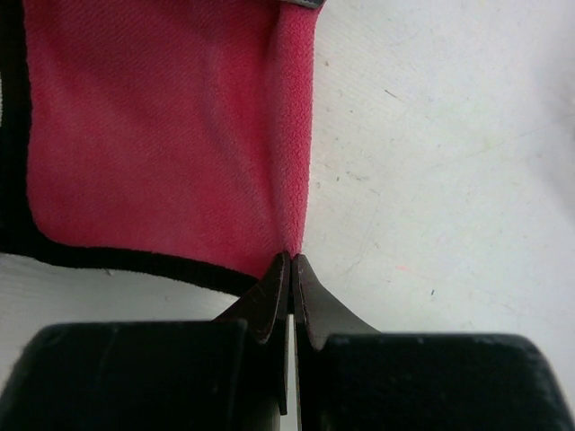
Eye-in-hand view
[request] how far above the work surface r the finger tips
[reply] approximately 56 mm
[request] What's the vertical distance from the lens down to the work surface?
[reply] approximately 193 mm
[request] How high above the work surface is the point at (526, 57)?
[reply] approximately 0 mm
